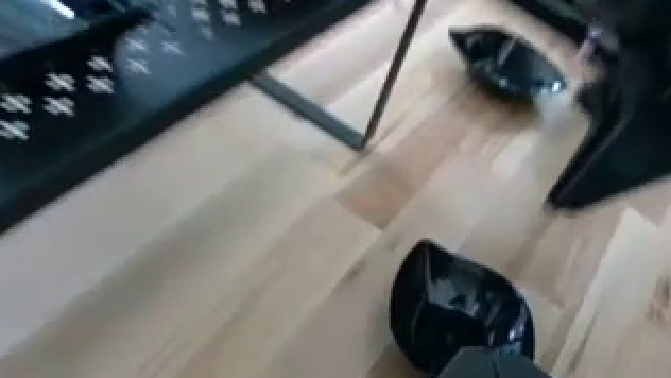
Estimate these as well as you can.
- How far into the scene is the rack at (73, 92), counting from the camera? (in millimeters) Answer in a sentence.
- The estimated depth of the rack at (73, 92) from the camera is 225 mm.
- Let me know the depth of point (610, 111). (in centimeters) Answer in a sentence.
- Point (610, 111) sits 36.0 cm from the camera.
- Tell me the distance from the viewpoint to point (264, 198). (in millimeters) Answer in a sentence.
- Measured from the camera, point (264, 198) is 431 mm away.
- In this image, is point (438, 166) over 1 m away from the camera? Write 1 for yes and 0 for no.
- 0
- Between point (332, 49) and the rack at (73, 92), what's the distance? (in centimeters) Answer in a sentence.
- Measured in 3D, the distance from point (332, 49) to the rack at (73, 92) is 36.0 cm.
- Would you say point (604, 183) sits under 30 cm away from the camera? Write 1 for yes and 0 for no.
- 0
